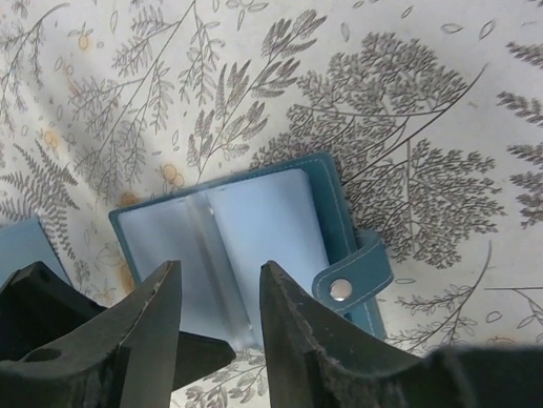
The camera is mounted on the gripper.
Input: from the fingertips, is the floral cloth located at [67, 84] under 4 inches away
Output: no
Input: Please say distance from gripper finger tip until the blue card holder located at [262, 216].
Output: ~3.6 inches
